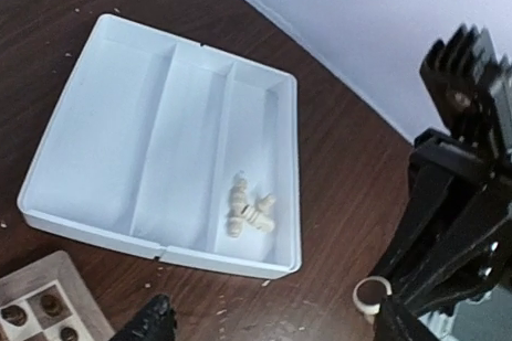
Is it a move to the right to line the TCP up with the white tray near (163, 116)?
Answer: no
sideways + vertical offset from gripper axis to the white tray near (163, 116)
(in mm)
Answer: It's 133 millimetres left and 82 millimetres down in the gripper's frame.
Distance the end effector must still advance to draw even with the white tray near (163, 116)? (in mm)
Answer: About 326 millimetres along the axis.
